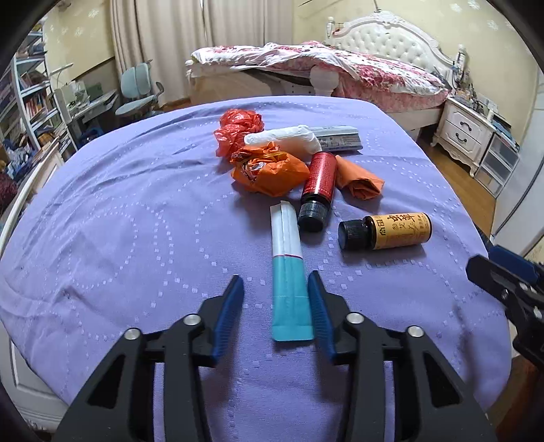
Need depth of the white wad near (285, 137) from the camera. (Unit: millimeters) around 163 mm
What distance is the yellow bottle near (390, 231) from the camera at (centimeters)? around 12.1 cm
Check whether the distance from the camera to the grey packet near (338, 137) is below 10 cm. no
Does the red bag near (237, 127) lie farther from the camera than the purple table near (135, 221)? yes
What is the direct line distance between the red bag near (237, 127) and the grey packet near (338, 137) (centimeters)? around 10.6 cm
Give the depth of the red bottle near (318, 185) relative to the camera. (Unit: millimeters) around 148 mm
